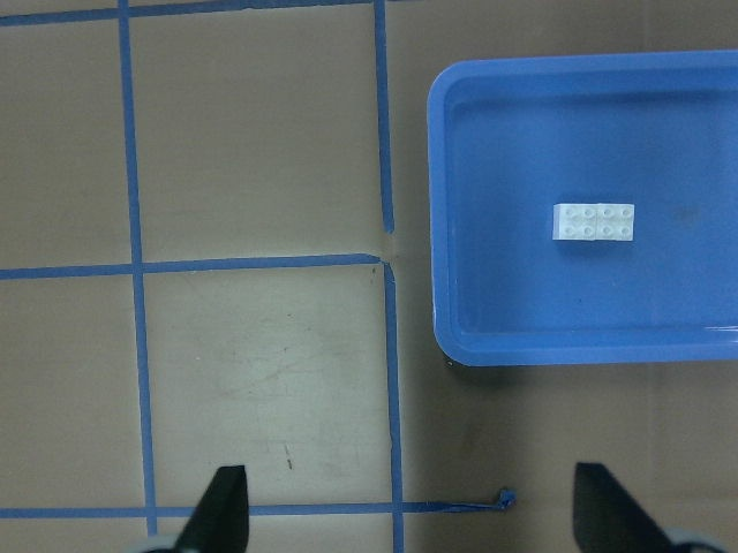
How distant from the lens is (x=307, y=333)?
1.670 feet

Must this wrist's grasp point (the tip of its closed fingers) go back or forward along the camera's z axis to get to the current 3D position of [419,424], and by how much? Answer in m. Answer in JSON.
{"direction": "forward", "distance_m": 0.348}

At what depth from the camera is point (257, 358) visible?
51.2cm

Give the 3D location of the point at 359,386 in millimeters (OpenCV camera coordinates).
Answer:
(-14, 106, 509)

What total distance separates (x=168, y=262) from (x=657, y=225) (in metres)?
0.459

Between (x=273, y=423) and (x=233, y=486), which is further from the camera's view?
(x=273, y=423)

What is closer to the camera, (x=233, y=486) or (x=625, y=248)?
(x=233, y=486)

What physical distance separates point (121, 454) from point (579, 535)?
497 mm

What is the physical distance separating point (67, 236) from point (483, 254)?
1.311ft

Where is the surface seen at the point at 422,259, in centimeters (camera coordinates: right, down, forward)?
(4.6, -1.5, 50.1)

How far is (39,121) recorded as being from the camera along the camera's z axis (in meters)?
0.511

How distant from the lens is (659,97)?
0.484 m

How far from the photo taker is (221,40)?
500 mm

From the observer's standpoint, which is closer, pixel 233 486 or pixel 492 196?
pixel 233 486

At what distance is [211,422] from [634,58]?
0.502m

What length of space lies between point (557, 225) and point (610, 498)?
1.259 ft

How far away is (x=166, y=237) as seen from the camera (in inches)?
20.12

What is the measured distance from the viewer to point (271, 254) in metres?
0.507

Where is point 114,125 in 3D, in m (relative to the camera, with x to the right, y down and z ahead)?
(-0.248, -0.144, 0.508)

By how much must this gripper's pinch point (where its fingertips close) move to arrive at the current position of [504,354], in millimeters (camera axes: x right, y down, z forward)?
(103, 11, 309)

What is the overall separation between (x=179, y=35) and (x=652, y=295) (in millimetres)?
504

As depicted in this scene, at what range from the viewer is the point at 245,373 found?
51.3 centimetres

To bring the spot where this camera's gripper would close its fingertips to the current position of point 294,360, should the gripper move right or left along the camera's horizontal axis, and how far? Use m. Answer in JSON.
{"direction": "left", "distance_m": 0.088}

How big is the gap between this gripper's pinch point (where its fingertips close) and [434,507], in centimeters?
39.0

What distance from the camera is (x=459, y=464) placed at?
0.508 metres
